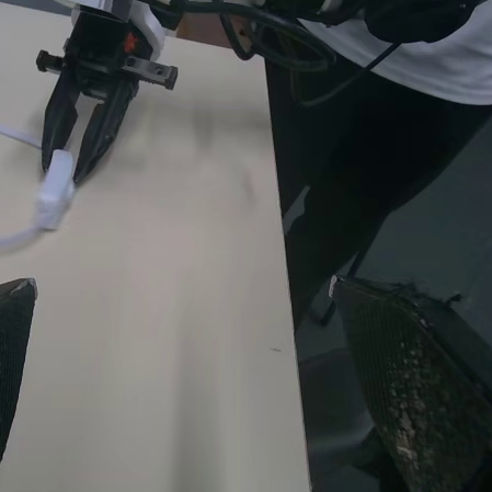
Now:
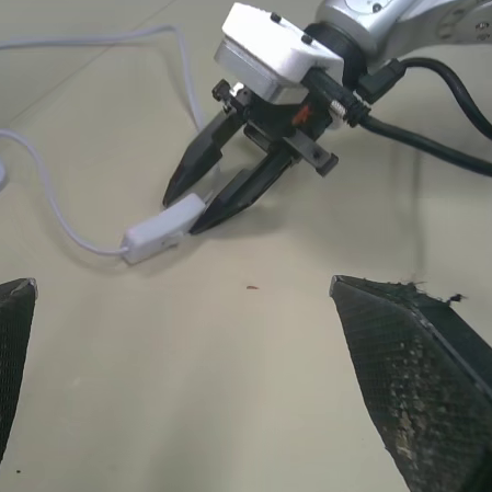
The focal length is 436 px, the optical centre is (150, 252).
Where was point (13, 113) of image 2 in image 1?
out of view
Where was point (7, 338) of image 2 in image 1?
on the gripper
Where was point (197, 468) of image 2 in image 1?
out of view
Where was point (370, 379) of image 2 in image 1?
on the gripper
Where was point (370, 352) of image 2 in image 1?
on the gripper
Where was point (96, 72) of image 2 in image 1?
out of view
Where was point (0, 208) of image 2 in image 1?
out of view
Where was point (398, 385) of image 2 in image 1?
on the gripper
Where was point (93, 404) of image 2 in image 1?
out of view
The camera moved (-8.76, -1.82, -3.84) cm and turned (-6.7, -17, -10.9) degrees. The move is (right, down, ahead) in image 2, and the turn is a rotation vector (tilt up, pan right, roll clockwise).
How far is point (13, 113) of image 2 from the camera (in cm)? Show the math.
Same point in image 1: out of view, so can't triangulate
Depth by eye ≈ 34.5 cm
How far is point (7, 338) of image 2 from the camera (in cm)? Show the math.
Same point in image 1: it moves with the camera, so can't triangulate
Depth by eye ≈ 8.2 cm
